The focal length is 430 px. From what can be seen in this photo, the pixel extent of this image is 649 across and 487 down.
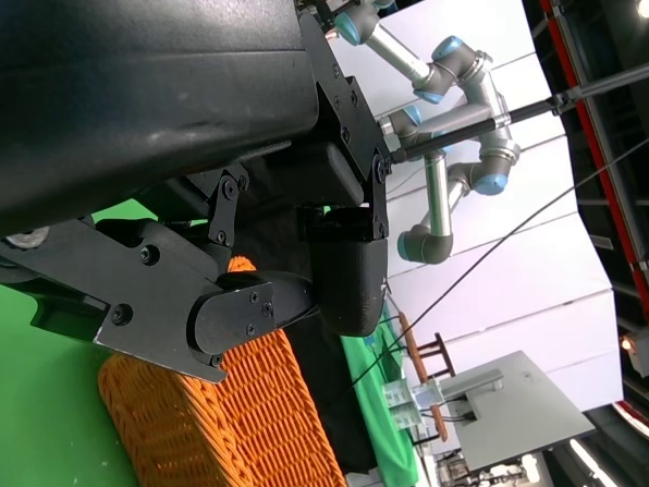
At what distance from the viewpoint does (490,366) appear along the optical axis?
147.2 cm

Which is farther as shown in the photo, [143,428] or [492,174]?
[492,174]

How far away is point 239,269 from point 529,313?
1944 millimetres

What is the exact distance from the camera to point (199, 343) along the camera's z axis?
10.2cm

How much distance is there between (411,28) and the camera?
177.1 cm

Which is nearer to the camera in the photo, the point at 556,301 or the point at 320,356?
the point at 320,356

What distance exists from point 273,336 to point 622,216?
155.92 inches

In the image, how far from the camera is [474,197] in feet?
6.35

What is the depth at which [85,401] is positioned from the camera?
0.872 feet

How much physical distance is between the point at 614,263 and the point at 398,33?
3.42m

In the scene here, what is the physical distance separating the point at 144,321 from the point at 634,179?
4.20m

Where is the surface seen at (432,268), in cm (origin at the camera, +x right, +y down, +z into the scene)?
(52.3, 12.1, 205.9)

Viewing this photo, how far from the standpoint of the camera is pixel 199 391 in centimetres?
24.0

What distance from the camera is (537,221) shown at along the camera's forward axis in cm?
192.8

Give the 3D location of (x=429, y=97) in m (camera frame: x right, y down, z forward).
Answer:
(0.386, -0.536, 1.561)

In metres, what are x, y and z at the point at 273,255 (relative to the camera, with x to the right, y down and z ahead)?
(-0.100, 0.024, 0.848)

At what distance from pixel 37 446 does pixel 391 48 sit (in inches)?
58.25

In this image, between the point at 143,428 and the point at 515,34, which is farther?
the point at 515,34

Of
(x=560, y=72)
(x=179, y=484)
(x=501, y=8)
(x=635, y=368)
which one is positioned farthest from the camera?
(x=560, y=72)

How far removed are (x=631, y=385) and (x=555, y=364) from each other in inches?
104.73

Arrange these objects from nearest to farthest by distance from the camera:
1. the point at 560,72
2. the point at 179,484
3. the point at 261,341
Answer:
the point at 179,484 < the point at 261,341 < the point at 560,72

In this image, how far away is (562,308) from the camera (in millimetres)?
1974

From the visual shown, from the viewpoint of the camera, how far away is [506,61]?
178.5cm
